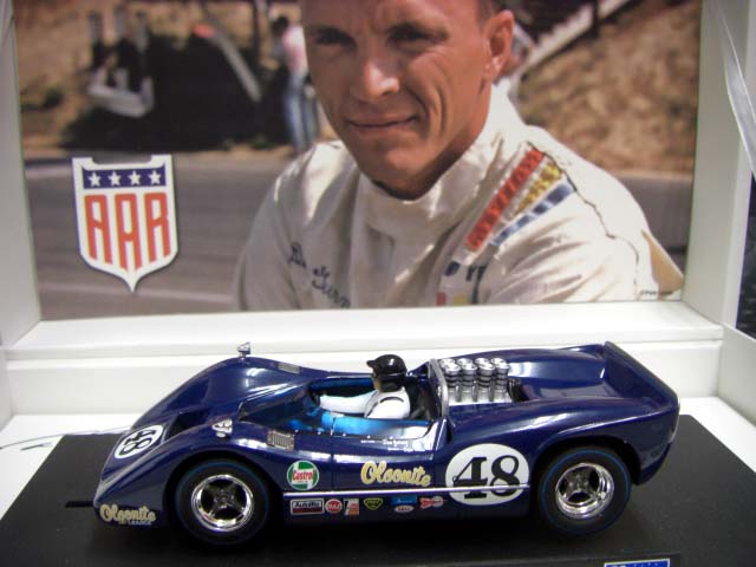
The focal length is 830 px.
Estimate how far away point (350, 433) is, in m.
0.183
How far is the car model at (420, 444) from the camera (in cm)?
19.9
